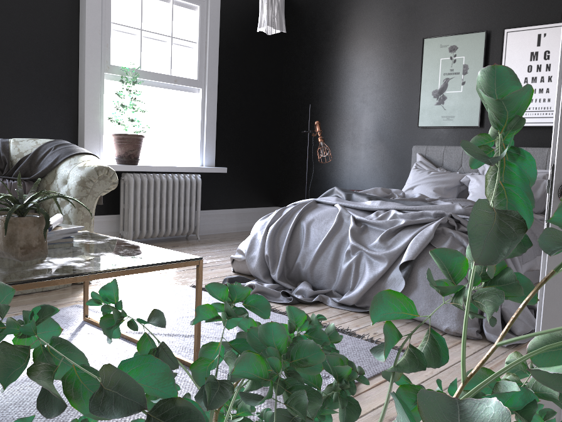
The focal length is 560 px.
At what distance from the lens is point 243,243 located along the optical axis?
4968 millimetres

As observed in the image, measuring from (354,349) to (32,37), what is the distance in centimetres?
455

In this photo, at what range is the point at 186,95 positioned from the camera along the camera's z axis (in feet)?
24.4

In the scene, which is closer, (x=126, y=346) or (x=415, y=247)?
(x=126, y=346)

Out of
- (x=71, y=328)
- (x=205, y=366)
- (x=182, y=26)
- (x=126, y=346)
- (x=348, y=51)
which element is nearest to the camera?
(x=205, y=366)

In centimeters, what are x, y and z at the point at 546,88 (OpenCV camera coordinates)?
(279, -129, 580)

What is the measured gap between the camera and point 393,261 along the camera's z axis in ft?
12.8

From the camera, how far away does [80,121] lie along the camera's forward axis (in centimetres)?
599

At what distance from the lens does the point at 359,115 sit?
24.4 feet

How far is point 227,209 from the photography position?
7762 mm

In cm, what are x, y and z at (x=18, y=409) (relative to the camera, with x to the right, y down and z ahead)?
(-106, 80, 226)

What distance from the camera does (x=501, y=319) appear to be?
387cm

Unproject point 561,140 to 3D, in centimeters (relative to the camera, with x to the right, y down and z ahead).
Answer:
(90, -23, 178)

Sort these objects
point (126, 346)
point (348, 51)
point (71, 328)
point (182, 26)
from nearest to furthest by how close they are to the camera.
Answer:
point (126, 346) < point (71, 328) < point (182, 26) < point (348, 51)

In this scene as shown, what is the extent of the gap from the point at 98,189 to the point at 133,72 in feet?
7.82

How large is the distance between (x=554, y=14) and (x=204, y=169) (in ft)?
14.1

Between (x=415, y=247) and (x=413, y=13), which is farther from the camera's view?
(x=413, y=13)

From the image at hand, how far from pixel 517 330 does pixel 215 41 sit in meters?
5.21

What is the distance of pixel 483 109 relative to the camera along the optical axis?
631 cm

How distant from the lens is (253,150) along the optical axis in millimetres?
8021

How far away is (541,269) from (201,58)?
232 inches

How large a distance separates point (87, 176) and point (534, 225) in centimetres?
381
